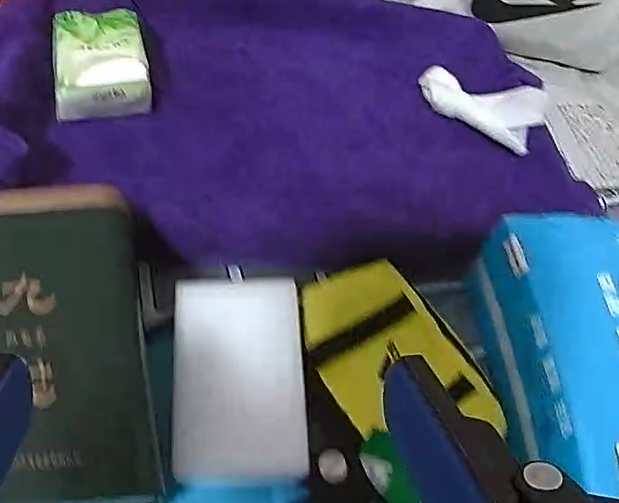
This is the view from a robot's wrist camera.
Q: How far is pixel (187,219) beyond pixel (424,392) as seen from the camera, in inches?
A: About 5.4in.
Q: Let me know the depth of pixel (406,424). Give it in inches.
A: Looks like 4.1in.
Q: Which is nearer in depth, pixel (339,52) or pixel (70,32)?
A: The closer one is pixel (70,32).
